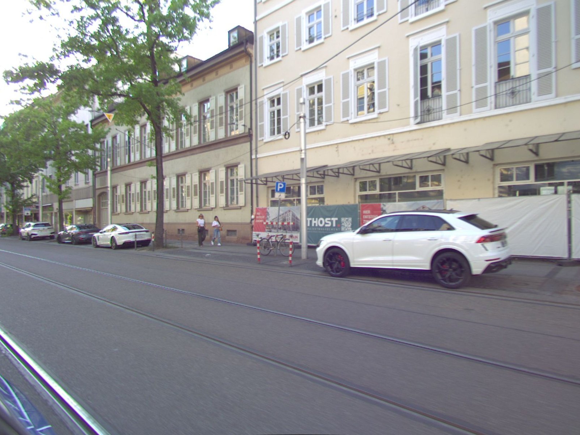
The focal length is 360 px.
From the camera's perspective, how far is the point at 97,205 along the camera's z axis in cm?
3664

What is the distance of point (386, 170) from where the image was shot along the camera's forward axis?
48.2 ft

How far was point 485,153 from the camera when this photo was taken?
1218 centimetres

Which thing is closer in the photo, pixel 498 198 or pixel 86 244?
pixel 498 198

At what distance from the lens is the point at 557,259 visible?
10681 millimetres

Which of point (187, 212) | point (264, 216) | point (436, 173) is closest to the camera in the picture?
point (436, 173)

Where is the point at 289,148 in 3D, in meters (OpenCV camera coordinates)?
(-0.05, -3.46, 18.53)

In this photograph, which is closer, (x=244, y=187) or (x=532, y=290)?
(x=532, y=290)

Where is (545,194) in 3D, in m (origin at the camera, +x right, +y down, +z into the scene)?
(8.05, -0.72, 11.16)

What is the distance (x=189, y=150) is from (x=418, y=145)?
16.2 metres

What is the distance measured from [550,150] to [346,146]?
765 cm

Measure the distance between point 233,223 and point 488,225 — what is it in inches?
623

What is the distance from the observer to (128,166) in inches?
1230

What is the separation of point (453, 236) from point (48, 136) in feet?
113

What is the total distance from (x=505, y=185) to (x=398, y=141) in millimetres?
4226

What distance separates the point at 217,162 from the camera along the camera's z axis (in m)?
22.8

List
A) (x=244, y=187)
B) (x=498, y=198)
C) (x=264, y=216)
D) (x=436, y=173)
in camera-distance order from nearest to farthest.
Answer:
1. (x=498, y=198)
2. (x=436, y=173)
3. (x=264, y=216)
4. (x=244, y=187)

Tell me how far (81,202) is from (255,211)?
28151 mm

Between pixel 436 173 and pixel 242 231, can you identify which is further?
pixel 242 231

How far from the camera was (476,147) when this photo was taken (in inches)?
484

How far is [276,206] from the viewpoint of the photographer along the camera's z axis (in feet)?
67.2

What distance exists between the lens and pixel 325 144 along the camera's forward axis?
16785 mm

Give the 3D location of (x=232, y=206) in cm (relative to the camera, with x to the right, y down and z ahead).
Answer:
(-349, -65, 2211)
